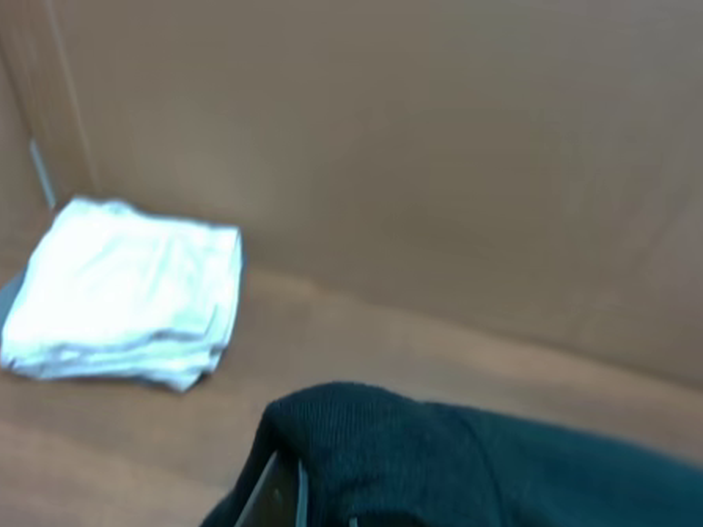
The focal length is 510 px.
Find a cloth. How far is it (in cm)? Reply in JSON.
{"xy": [125, 307], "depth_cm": 67.1}
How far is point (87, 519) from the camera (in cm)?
55.9
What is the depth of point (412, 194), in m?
0.702
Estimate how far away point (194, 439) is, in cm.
64.3
